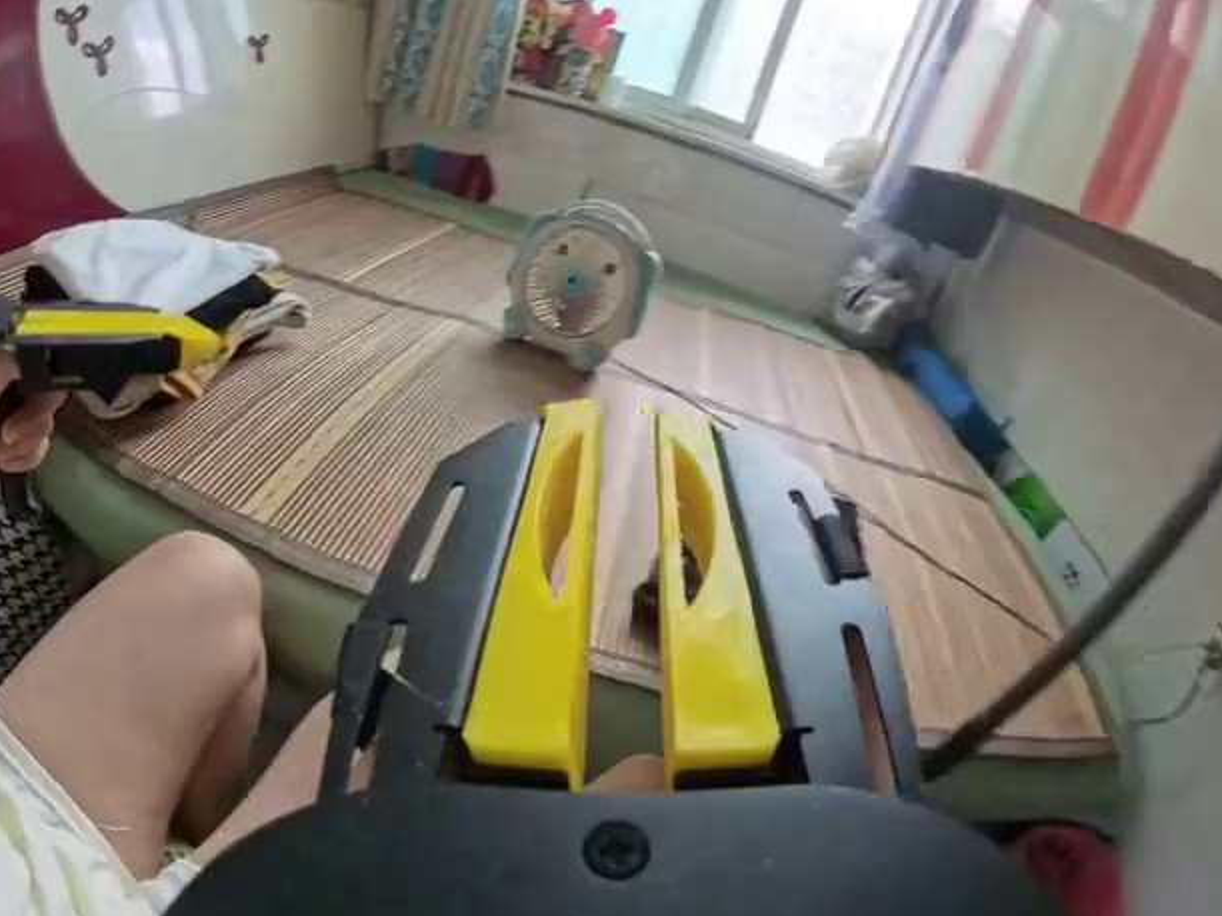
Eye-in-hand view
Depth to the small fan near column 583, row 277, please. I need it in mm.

1210 millimetres.

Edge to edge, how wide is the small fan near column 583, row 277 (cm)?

31.3 centimetres.

